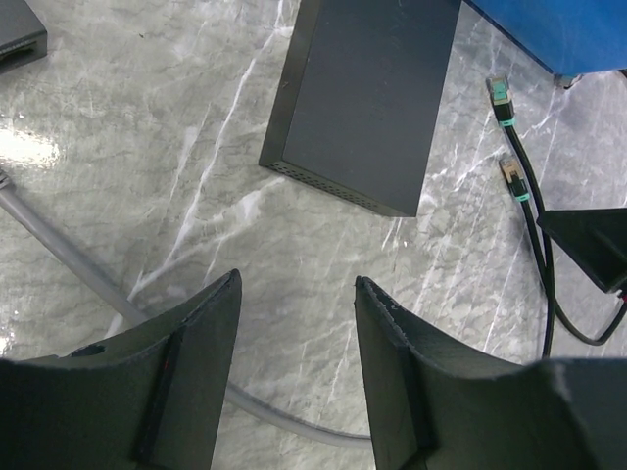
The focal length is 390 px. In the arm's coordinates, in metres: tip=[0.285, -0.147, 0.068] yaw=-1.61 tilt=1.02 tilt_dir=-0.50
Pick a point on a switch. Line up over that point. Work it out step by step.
Switch: pixel (363, 108)
Going straight down, the gripper lands at: (234, 270)
Gap right in the image ≈ 0.061 m
Gap up in the image ≈ 0.087 m
Image right, in the arm's axes = (cos(yaw), sin(yaw)) = (cos(-1.61), sin(-1.61)) = (-0.039, -0.999)
Image up, in the arm's axes = (-sin(yaw), cos(yaw)) = (0.999, -0.039)
Move = gap right × image right + gap up × image up = 0.061 × (-0.039, -0.999) + 0.087 × (0.999, -0.039) = (0.085, -0.064) m
Goal = tip + move = (0.285, -0.147) + (0.085, -0.064) = (0.370, -0.211) m
Distance to move = √(0.085² + (-0.064)²) = 0.106 m
Lined up before moving (within 0.02 m)? 0.106 ≥ 0.02, so no
